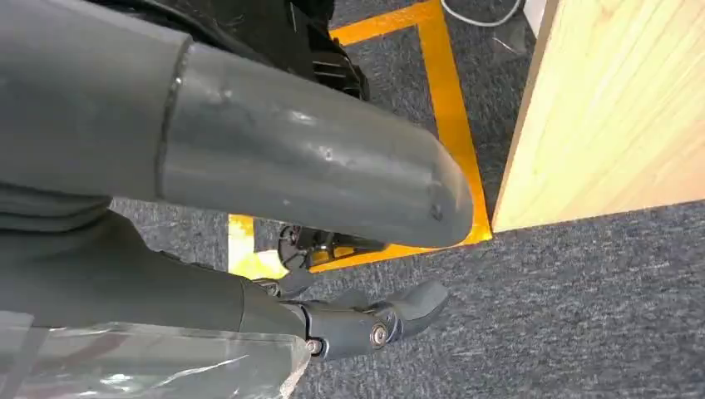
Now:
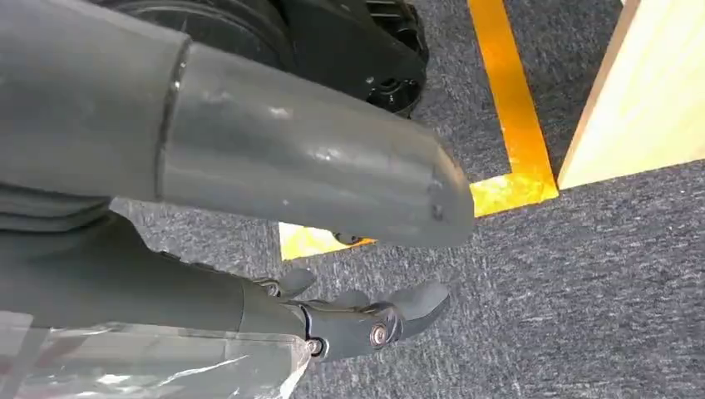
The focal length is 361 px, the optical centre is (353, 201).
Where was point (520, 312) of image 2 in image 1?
[453, 346]
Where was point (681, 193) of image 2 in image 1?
[593, 243]
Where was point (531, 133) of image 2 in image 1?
[471, 178]
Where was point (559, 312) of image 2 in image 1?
[487, 347]
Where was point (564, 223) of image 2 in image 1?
[496, 264]
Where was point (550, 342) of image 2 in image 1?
[478, 376]
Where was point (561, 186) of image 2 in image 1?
[495, 229]
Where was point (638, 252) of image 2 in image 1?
[557, 294]
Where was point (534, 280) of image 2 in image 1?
[466, 316]
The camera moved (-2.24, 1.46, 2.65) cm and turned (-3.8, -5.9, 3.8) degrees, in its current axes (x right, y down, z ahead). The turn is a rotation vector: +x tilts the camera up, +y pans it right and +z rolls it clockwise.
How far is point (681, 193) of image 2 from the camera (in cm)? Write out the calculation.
In image 1: (593, 243)
Lens distortion: small
With the camera's turn undone = (593, 243) rotated by (3.8, 5.9, -3.8) degrees = (651, 203)
Parallax in x = 651 - 681 = -30 px
Pixels from centre = 651 - 353 = 298 px
Depth = (focal length * move right - pixels from centre * move ahead) / parallax = (361 * (-2.24) - 298 * 2.65) / (-30) = (-808.64 - 789.7) / (-30) = -1598.34 / (-30) = 53.3 cm
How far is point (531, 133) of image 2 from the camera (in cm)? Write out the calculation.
In image 1: (471, 178)
Lens distortion: small
With the camera's turn undone = (471, 178) rotated by (3.8, 5.9, -3.8) degrees = (512, 143)
Parallax in x = 512 - 531 = -19 px
Pixels from centre = 512 - 353 = 159 px
Depth = (focal length * move right - pixels from centre * move ahead) / parallax = (361 * (-2.24) - 159 * 2.65) / (-19) = (-808.64 - 421.35) / (-19) = -1229.99 / (-19) = 64.7 cm
